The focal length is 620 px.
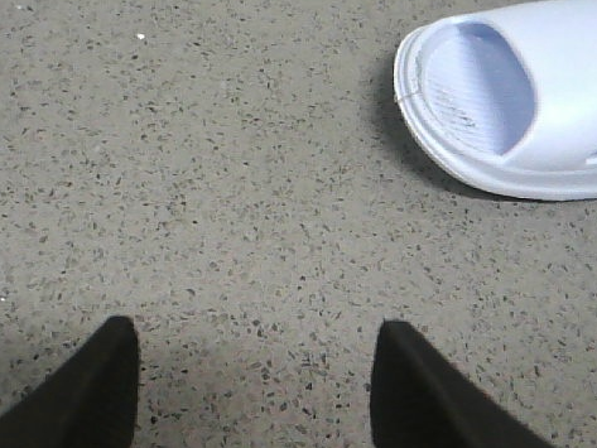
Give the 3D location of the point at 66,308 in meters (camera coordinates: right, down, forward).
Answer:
(-0.079, 0.029, 0.212)

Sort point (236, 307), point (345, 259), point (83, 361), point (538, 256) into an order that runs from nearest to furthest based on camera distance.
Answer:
point (83, 361), point (236, 307), point (345, 259), point (538, 256)

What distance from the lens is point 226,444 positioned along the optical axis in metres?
0.206

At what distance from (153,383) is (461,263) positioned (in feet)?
0.433

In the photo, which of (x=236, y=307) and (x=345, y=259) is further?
(x=345, y=259)

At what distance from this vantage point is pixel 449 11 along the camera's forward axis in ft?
1.095

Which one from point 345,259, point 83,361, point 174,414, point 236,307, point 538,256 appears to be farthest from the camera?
point 538,256

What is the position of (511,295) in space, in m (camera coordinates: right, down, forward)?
(0.086, 0.029, 0.261)

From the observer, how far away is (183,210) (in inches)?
9.43

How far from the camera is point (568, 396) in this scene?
24.7 centimetres

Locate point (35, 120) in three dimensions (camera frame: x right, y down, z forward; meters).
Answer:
(-0.104, -0.041, 0.241)

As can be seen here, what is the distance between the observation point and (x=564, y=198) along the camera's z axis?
28.2 centimetres

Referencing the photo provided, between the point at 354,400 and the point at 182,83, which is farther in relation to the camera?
the point at 182,83

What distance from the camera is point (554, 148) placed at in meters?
0.257

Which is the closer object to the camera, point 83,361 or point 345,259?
point 83,361

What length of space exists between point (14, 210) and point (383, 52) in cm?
18.6

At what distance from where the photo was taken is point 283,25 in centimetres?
29.8

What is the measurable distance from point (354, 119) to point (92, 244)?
129 millimetres

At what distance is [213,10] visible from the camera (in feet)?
0.957

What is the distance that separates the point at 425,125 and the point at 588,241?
95 millimetres

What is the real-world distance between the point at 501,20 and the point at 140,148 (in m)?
0.169

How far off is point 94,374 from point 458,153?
0.641 feet

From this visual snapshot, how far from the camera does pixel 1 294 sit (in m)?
0.208
